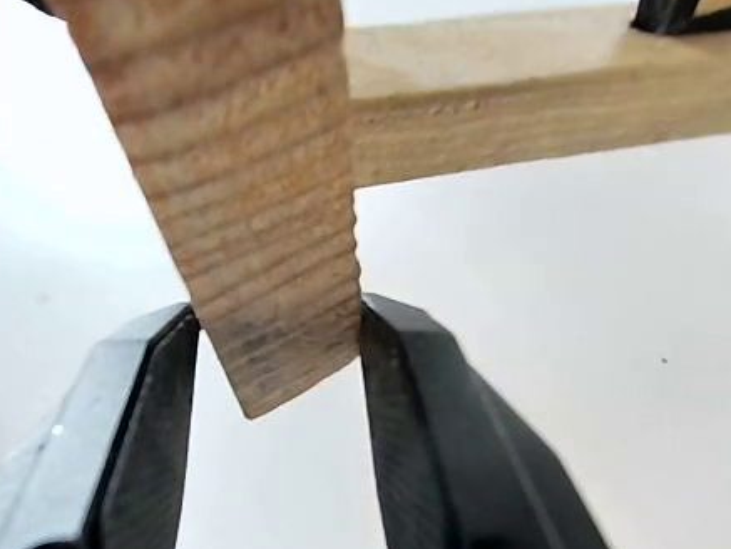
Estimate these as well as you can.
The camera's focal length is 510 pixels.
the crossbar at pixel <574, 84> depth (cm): 9
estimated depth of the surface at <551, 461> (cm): 6
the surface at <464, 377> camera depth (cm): 7
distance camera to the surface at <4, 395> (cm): 22
